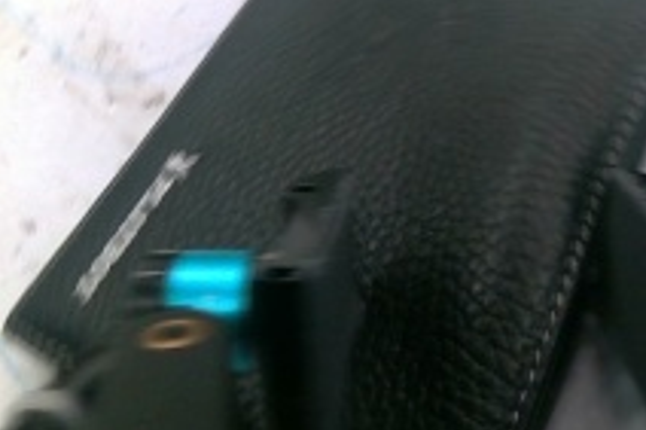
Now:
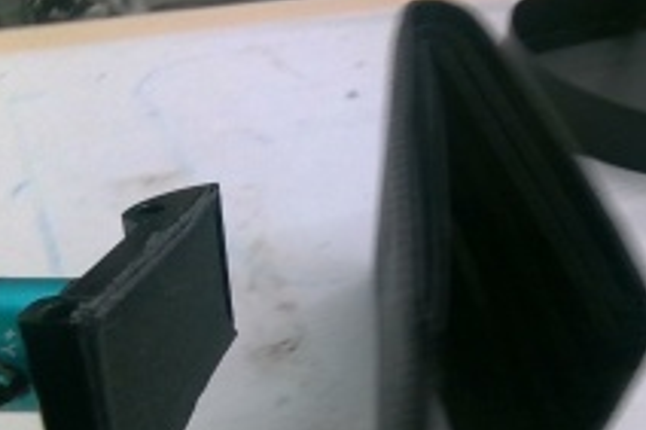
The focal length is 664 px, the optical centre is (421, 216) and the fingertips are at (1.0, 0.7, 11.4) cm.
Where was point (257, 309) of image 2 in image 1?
[121, 119]
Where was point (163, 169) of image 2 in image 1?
out of view
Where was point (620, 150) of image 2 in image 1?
out of view
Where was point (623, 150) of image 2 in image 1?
out of view
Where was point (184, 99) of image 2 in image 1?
out of view
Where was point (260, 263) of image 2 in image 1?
[112, 68]
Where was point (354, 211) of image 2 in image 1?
out of view
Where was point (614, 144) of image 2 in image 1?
out of view
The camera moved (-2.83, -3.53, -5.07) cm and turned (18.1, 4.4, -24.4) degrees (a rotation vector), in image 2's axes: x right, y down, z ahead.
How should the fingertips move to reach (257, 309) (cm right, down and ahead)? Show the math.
Match in image 1: (121, 119)
Lens distortion: small
Without the rotation = (121, 119) rotated by (-18.1, -4.4, 24.4) degrees = (92, 196)
Disparity in x = 92 − 257 = -165 px
Pixels from centre = 92 − 421 = -329 px
Depth = (focal length × move right − pixels from centre × move ahead) / disparity = (664 × (-2.83) − (-329) × (-5.07)) / (-165) = (-1879.12 − 1668.03) / (-165) = -3547.15 / (-165) = 21.5 cm
Right of the camera = (x − centre x) × depth / focal length = (257 − 421) × 21.5 / 664 = -5.3 cm
Down from the camera = (y − centre y) × depth / focal length = (309 − 216) × 21.5 / 664 = 3.0 cm
From the fingertips = (right, down, depth) − fingertips = (-5.3, 3.0, 21.5) − (1.0, 0.7, 11.4) = (-6.3, 2.3, 10.1) cm
Between the fingers? no
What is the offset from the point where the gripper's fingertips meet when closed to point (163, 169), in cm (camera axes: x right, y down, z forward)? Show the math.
Match in image 1: out of view, so can't triangulate
Depth by eye ≈ 26.6 cm
Right of the camera = (x − centre x) × depth / focal length = (163 − 421) × 26.6 / 664 = -10.3 cm
Down from the camera = (y − centre y) × depth / focal length = (169 − 216) × 26.6 / 664 = -1.9 cm
From the fingertips = (right, down, depth) − fingertips = (-10.3, -1.9, 26.6) − (1.0, 0.7, 11.4) = (-11.3, -2.6, 15.2) cm
Between the fingers? no
